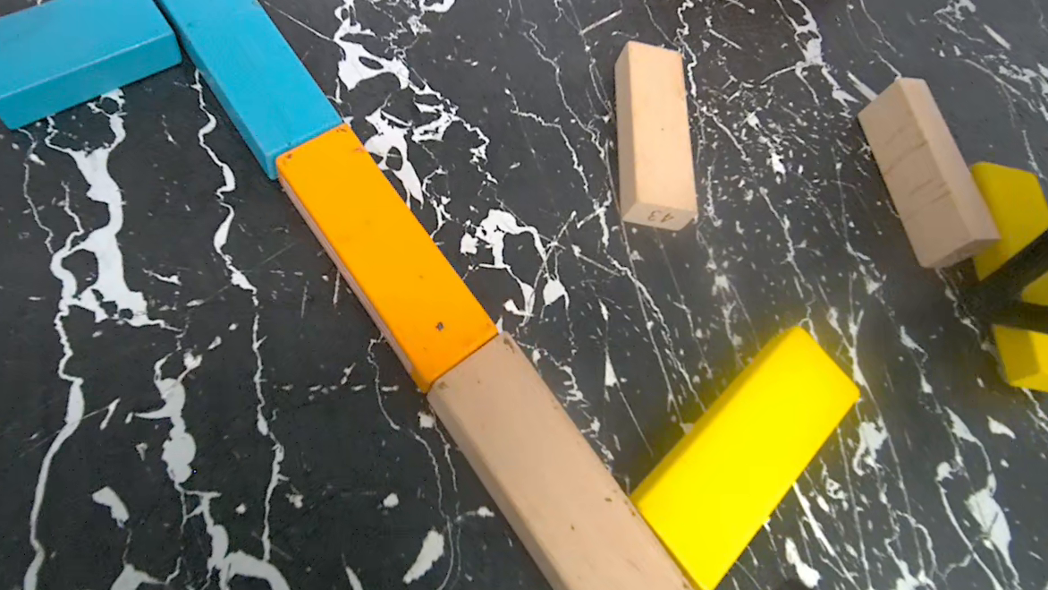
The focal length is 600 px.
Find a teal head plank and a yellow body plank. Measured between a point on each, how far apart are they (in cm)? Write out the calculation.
Teal head plank: at (65, 48), depth ~ 19.9 cm
Yellow body plank: at (741, 459), depth ~ 18.5 cm
Offset across the image ~ 24.9 cm
Depth offset = 19.9 - 18.5 = 1.4 cm
Distance = sqrt(offset across the image**2 + depth offset**2) = sqrt(24.9**2 + 1.4**2) = 24.9 cm
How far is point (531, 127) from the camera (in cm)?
24.2
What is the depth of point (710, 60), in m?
0.278
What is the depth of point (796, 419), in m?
0.194
